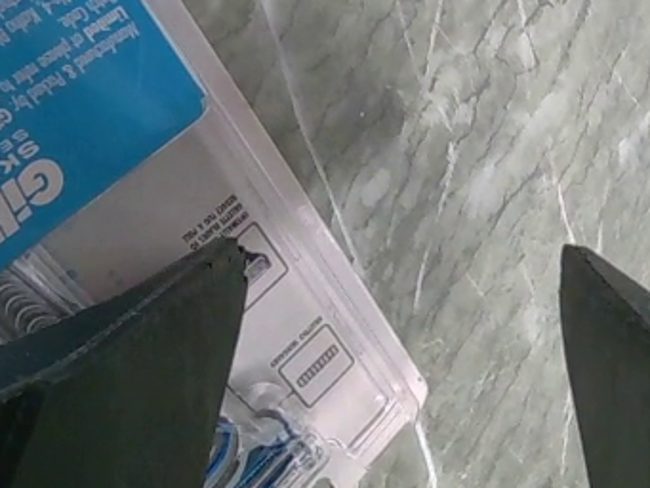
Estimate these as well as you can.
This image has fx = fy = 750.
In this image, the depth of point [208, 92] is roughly 0.152 m.
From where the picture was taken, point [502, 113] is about 0.203 m away.
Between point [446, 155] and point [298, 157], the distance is 0.046 m.
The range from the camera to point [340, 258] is 0.181 m.
